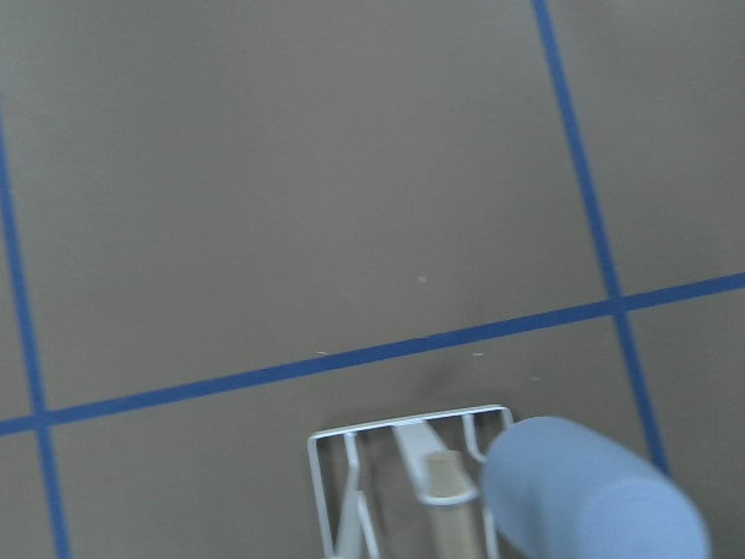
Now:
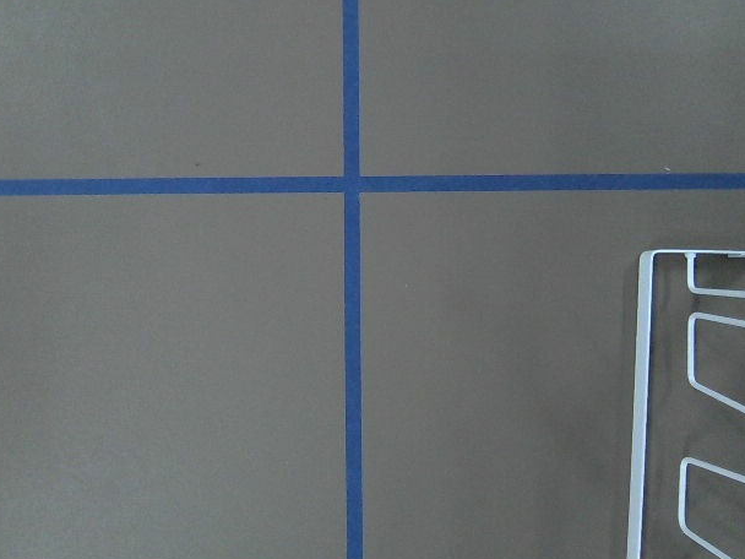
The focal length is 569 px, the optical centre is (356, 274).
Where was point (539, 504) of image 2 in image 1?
out of view
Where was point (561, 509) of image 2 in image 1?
out of view
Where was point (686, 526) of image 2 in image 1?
out of view
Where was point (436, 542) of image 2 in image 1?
out of view
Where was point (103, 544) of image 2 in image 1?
out of view
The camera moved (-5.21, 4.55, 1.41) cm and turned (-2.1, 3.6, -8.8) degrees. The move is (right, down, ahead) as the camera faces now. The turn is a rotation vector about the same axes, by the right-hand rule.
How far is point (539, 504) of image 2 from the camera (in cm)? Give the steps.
Match in image 1: out of view, so can't triangulate
Estimated depth ≈ 36.2 cm
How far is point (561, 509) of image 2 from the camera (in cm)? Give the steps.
Match in image 1: out of view, so can't triangulate
Estimated depth ≈ 36.2 cm
